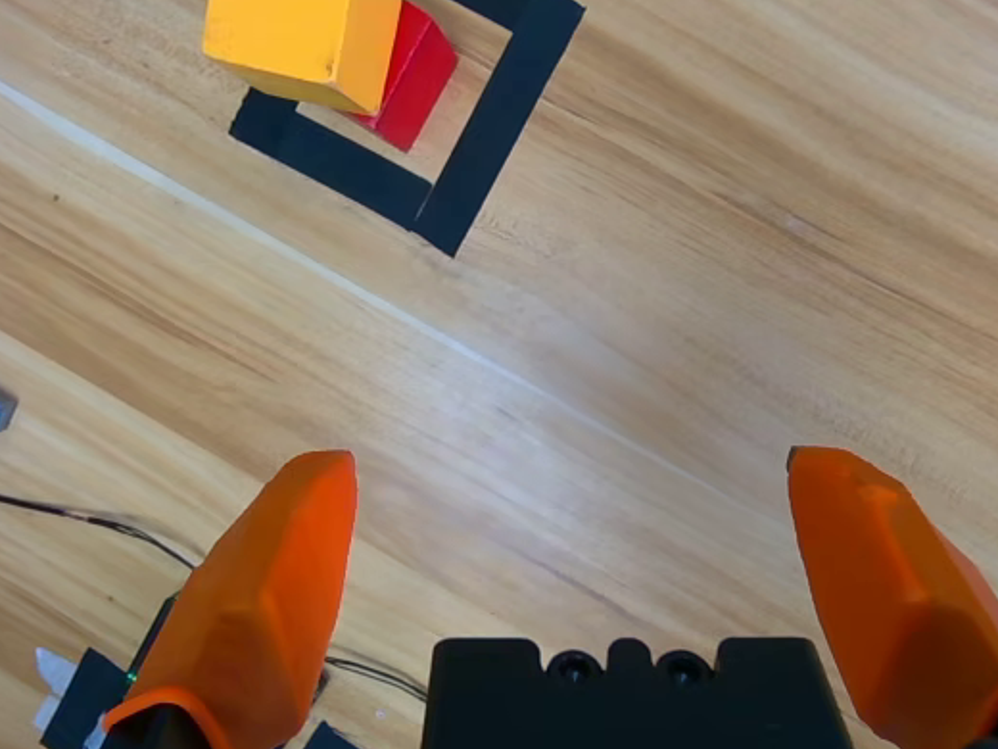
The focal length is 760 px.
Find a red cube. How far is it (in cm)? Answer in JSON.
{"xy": [425, 60], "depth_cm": 25.2}
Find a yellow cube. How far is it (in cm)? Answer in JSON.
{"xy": [302, 24], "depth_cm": 20.5}
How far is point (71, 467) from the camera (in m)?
0.320
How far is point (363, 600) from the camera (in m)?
0.316
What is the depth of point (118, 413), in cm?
31.4
